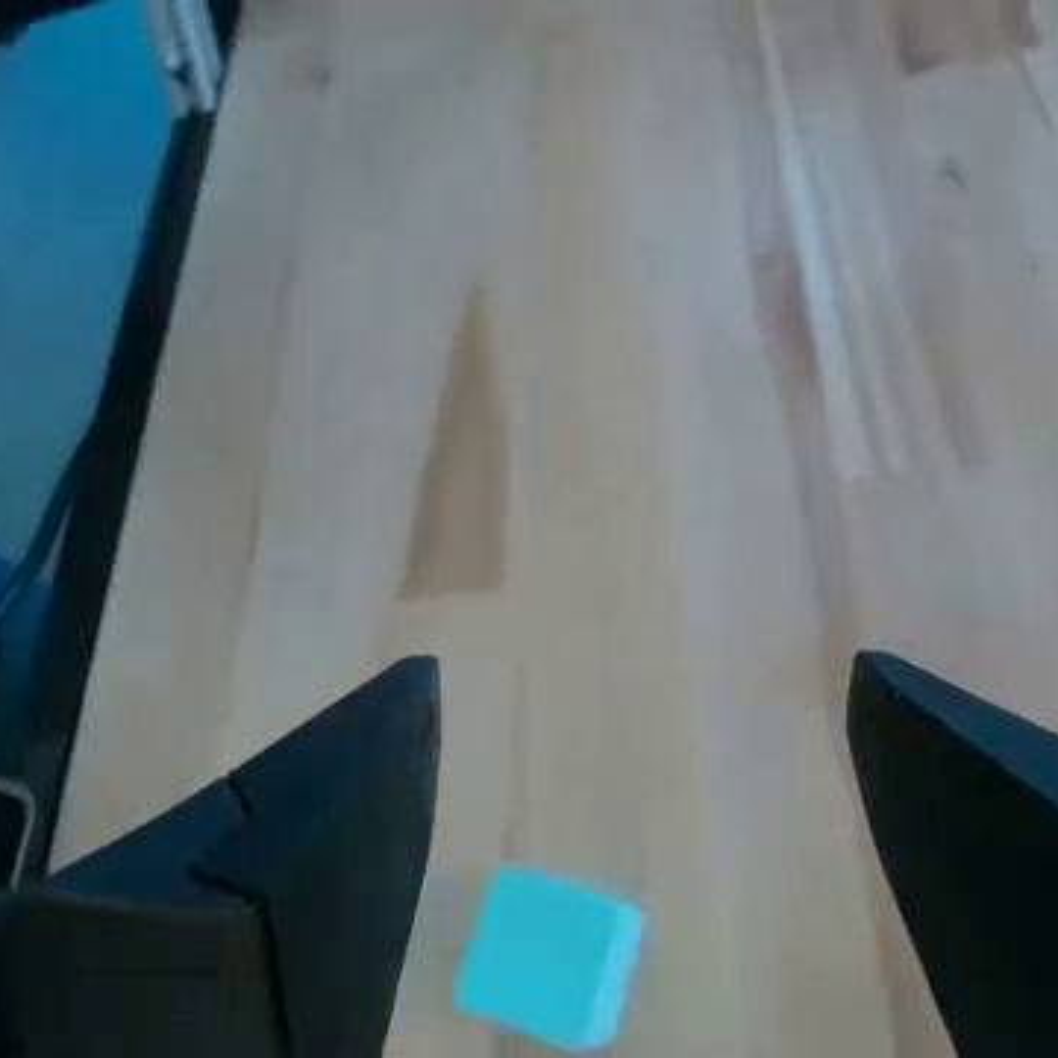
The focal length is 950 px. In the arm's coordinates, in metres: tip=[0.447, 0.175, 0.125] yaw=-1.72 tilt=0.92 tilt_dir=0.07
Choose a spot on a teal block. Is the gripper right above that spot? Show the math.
Teal block: at (551, 965)
Going straight down, the gripper lands at: (767, 890)
Gap right in the picture: about -0.041 m
Gap up in the picture: about -0.018 m
Picture right, in the arm's axes = (cos(yaw), sin(yaw)) = (cos(-1.72), sin(-1.72)) = (-0.149, -0.989)
Picture up, in the arm's axes = (-sin(yaw), cos(yaw)) = (0.989, -0.149)
Move = gap right * picture right + gap up * picture up = -0.041 * (-0.149, -0.989) + (-0.018) * (0.989, -0.149) = (-0.012, 0.043) m
Goal = tip + move = (0.447, 0.175) + (-0.012, 0.043) = (0.435, 0.218) m
Length of the move = sqrt((-0.012)^2 + 0.043^2) = 0.045 m
Lined up (within 0.02 m)? 0.045 >= 0.02, so no
